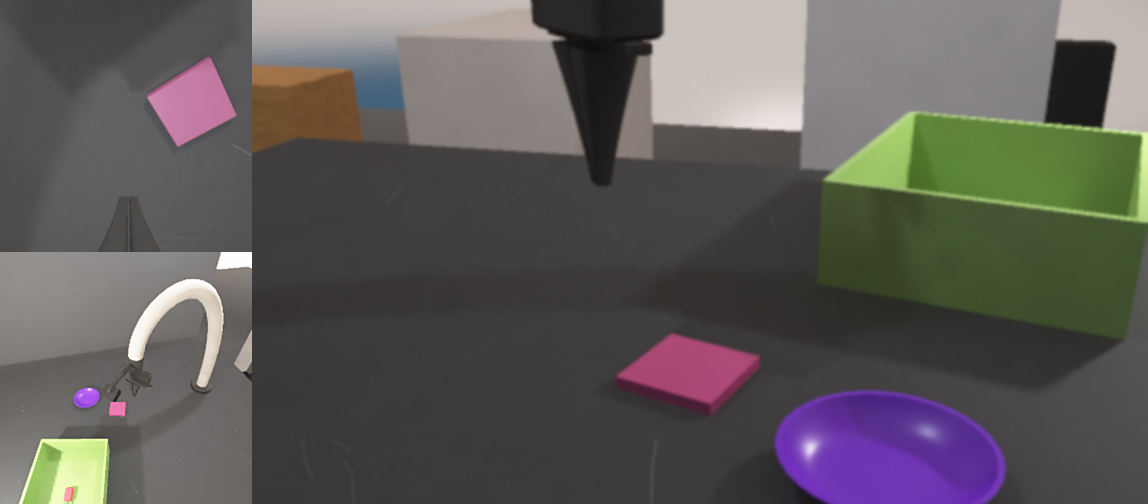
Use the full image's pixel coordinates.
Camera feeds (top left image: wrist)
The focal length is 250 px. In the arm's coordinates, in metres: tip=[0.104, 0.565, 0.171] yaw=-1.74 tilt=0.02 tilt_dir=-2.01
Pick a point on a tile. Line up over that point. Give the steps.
Tile: at (192, 102)
Where the gripper would land: (125, 128)
Gap right in the picture ≈ 0.063 m
Gap up in the picture ≈ 0.028 m
Picture right, in the arm's axes = (cos(yaw), sin(yaw)) = (cos(-1.74), sin(-1.74)) = (-0.168, -0.986)
Picture up, in the arm's axes = (-sin(yaw), cos(yaw)) = (0.986, -0.168)
Move = gap right × picture right + gap up × picture up = 0.063 × (-0.168, -0.986) + 0.028 × (0.986, -0.168) = (0.017, -0.067) m
New position = tip + move = (0.104, 0.565) + (0.017, -0.067) = (0.121, 0.498) m
Distance to move = √(0.017² + (-0.067)²) = 0.069 m
Lined up before the move (within 0.02 m)? 0.069 ≥ 0.02, so no
